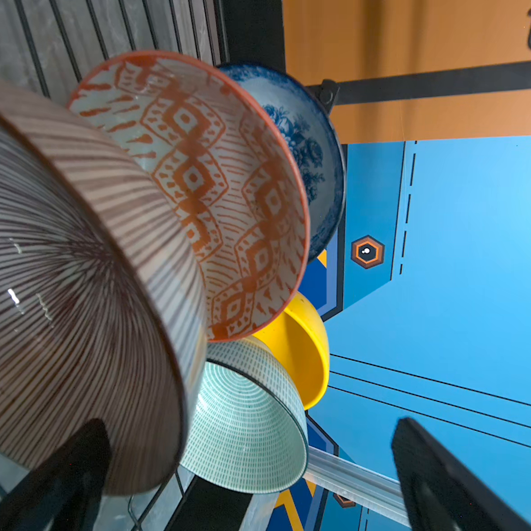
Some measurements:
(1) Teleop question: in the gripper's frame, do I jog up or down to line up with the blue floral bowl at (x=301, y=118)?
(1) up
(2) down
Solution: 1
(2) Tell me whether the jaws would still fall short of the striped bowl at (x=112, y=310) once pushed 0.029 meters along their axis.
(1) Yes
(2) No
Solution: 1
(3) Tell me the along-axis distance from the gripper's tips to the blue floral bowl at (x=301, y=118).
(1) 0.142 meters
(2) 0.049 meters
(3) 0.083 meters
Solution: 1
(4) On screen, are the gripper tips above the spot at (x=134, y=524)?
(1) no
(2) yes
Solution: 2
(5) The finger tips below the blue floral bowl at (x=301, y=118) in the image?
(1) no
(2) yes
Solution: 2
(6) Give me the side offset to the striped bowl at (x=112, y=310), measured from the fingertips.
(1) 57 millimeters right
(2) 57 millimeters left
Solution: 2
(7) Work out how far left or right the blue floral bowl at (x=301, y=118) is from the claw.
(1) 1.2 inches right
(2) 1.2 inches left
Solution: 1
